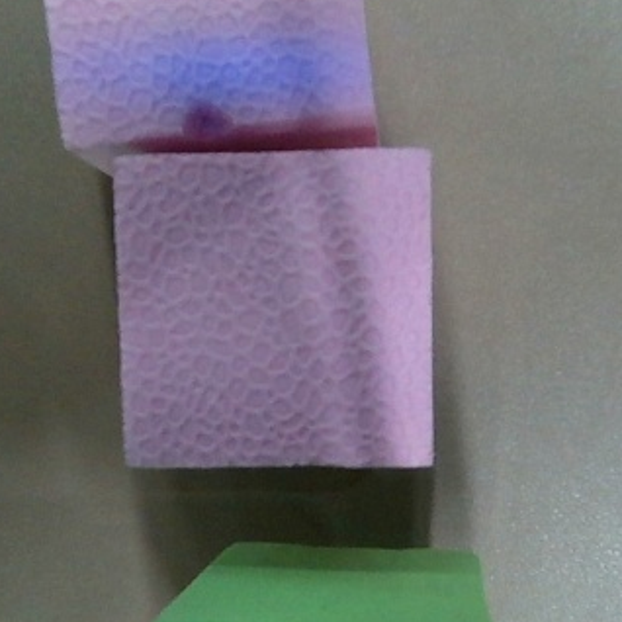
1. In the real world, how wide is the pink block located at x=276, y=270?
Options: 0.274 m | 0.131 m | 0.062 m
0.062 m
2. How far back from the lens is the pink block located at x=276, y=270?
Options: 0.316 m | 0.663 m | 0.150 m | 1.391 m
0.150 m
